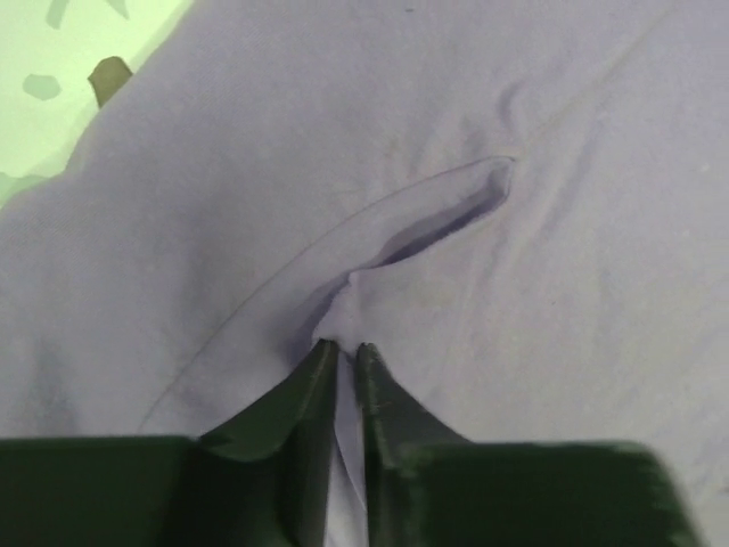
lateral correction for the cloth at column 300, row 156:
Left
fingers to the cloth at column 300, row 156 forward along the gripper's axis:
4.5cm
